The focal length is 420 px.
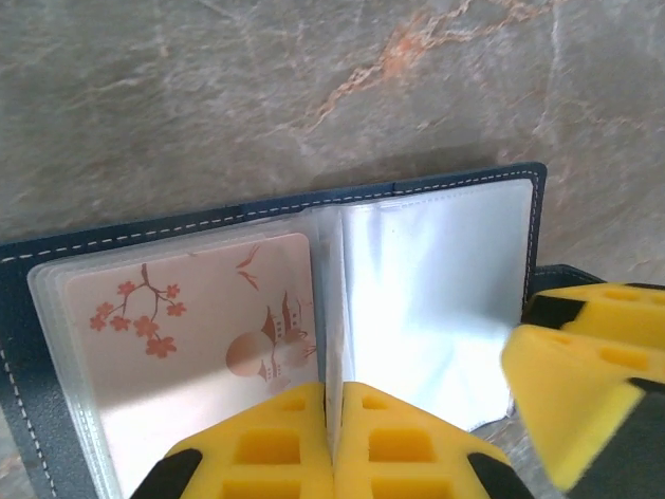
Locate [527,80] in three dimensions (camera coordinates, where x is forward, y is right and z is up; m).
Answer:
(0.139, 0.065, 0.056)

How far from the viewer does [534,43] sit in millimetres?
136

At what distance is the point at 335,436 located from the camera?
0.07m

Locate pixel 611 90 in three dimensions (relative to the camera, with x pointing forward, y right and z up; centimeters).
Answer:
(15.9, 10.7, 6.1)

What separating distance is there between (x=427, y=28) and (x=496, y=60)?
2.8 cm

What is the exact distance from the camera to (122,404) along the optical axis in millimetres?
100

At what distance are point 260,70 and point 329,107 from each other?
20mm

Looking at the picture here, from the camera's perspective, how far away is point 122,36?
0.282 ft

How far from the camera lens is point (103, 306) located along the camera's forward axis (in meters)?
0.09

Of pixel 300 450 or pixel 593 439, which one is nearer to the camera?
pixel 300 450

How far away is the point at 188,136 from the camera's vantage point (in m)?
0.10

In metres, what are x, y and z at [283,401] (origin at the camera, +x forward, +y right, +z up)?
(0.080, -0.009, -0.029)

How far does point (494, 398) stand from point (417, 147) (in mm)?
102

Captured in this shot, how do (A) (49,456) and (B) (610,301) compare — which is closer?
(A) (49,456)

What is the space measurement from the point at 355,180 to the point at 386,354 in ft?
0.18

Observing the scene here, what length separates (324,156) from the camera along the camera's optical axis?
11.3 cm

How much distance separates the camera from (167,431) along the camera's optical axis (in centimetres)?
10.7

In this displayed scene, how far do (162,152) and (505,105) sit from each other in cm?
10.8

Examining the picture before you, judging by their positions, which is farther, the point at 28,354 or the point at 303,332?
the point at 303,332

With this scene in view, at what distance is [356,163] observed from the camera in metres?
0.12

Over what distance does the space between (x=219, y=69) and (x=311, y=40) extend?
0.081ft

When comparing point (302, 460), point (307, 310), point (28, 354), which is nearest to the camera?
point (302, 460)

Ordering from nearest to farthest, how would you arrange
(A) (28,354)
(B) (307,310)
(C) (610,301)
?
1. (A) (28,354)
2. (B) (307,310)
3. (C) (610,301)
